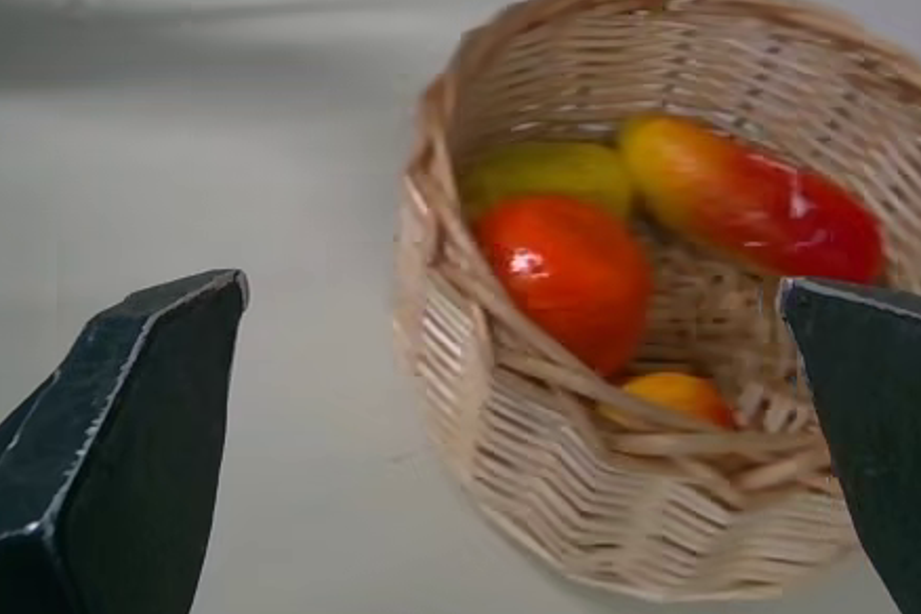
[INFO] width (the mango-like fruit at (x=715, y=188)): 4.4 cm
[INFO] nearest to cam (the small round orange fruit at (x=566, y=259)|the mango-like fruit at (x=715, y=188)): The small round orange fruit
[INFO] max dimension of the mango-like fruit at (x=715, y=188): 10.4 cm
